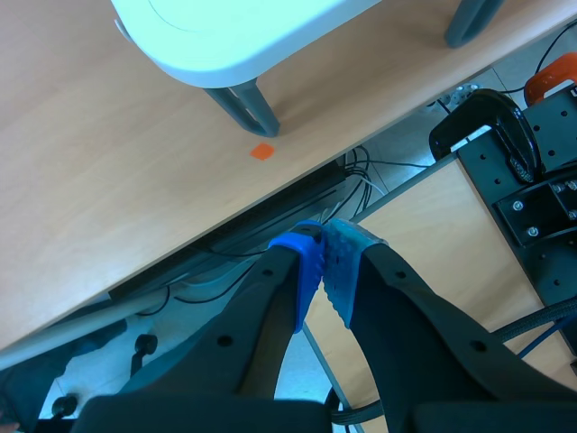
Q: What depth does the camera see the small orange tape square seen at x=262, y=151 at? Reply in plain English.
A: That's 43.3 cm.
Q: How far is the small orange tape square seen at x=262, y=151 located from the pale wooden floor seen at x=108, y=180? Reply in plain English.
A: Somewhere around 20.8 cm.
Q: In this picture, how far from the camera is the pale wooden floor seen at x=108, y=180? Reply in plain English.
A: Depth: 46.0 cm.
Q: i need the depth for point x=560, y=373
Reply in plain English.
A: The camera is 37.1 cm from point x=560, y=373.
